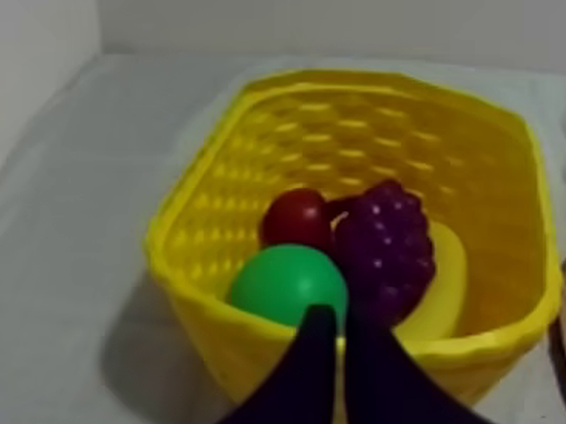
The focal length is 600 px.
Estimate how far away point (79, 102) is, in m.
0.577
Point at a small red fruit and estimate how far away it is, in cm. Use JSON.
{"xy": [296, 221], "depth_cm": 36.7}
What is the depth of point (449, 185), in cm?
40.0
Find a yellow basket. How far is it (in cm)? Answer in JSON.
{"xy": [329, 130], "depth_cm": 40.4}
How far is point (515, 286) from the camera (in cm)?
29.8
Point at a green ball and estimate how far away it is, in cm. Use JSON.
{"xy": [289, 279], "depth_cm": 29.9}
